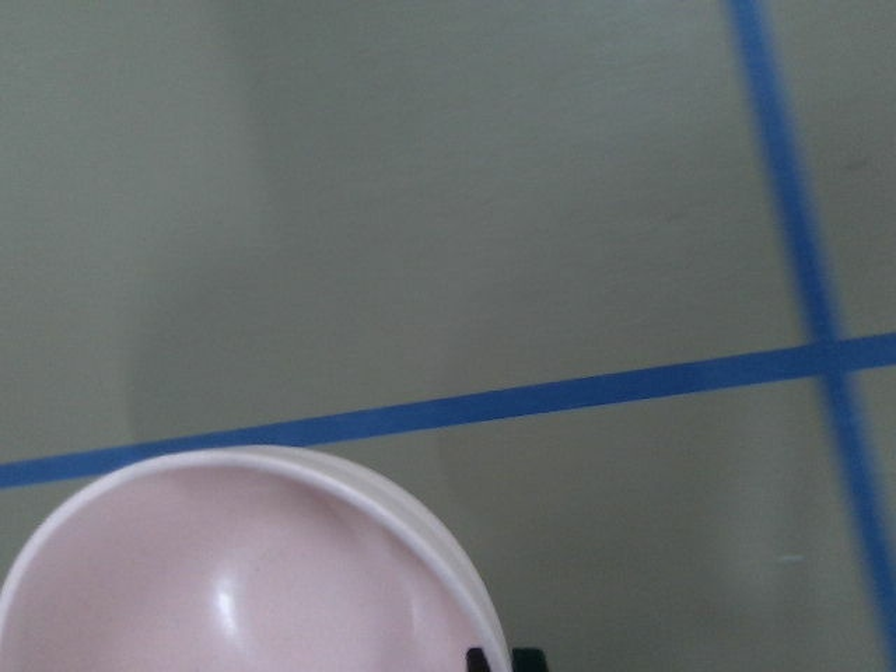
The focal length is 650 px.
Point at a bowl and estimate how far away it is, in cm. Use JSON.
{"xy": [210, 559], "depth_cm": 18.8}
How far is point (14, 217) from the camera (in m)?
0.253
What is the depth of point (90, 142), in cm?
24.4
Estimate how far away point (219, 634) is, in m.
0.192
